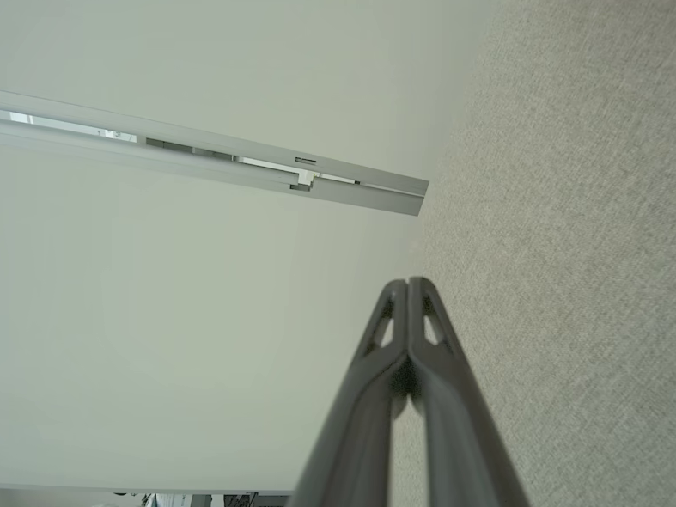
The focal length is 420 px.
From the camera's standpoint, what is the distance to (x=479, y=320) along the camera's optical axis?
0.862 feet

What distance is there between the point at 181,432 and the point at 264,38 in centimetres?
97.5

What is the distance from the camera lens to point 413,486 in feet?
1.098

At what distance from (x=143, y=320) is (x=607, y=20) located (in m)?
0.966

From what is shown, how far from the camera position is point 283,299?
924mm

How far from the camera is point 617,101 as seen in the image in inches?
6.87

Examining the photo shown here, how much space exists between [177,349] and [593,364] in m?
0.967

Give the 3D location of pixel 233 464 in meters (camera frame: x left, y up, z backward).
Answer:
(0.292, -0.593, -1.225)

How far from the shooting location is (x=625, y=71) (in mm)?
171

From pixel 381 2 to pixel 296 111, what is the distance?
21.1 centimetres

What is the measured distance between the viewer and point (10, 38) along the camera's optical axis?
66.3 cm

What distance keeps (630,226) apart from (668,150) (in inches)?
1.24

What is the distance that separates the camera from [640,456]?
0.139 m

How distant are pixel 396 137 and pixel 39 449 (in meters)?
1.204

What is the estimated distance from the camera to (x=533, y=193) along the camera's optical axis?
0.226m

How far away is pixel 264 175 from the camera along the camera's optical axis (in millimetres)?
774

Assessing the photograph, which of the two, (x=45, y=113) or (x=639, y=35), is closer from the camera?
(x=639, y=35)

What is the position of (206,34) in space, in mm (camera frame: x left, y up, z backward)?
(194, 325, -655)

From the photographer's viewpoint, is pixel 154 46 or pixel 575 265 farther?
pixel 154 46

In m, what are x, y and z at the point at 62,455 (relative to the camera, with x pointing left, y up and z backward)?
(0.719, -0.528, -1.177)

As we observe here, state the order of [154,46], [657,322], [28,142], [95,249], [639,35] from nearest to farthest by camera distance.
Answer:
[657,322]
[639,35]
[154,46]
[28,142]
[95,249]

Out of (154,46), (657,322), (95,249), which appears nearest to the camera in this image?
(657,322)
